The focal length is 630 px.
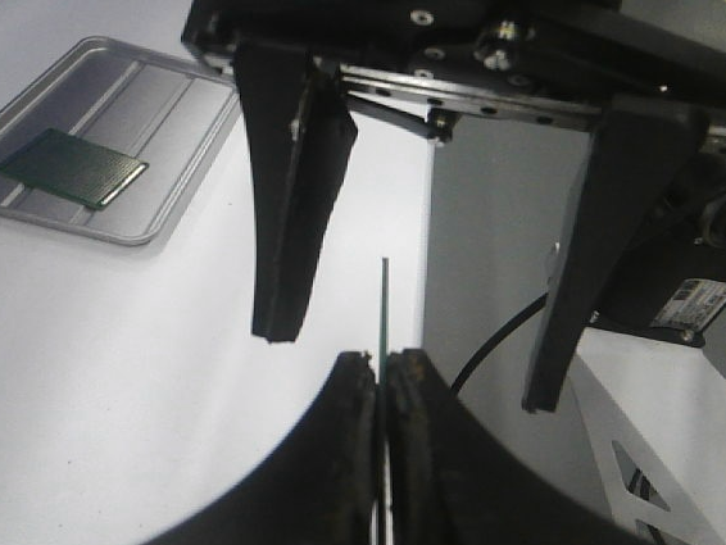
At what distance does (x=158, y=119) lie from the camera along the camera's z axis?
1.682ft

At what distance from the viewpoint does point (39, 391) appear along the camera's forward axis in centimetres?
33.0

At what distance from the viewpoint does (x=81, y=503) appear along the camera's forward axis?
29.6 cm

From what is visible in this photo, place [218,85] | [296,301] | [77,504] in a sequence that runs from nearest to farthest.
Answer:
[296,301] < [77,504] < [218,85]

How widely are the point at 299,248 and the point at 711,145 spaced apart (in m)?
0.108

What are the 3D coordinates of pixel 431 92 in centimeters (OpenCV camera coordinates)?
(1.8, -4.8, 16.5)

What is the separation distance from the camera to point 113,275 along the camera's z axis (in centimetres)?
39.4

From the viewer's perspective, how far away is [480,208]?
5.607 ft

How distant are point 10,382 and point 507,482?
325 millimetres

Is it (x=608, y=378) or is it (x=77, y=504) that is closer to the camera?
(x=77, y=504)

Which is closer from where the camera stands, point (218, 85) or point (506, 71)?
point (506, 71)

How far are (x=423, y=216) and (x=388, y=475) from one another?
0.398 m

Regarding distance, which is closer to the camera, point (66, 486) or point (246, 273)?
point (66, 486)

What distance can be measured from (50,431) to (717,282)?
1.313ft

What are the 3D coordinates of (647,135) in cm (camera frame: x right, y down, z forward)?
(6.1, -3.0, 13.4)

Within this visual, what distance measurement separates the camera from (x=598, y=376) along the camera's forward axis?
16.42 inches

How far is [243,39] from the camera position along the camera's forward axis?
6.02 inches

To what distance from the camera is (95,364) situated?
0.348 meters

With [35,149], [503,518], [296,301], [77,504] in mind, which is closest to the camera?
[503,518]

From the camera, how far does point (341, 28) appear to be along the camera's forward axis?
15.5 centimetres

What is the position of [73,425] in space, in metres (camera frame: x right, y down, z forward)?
(-0.143, 0.076, 0.321)

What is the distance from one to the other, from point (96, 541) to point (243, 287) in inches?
6.56

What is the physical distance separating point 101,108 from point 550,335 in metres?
0.467
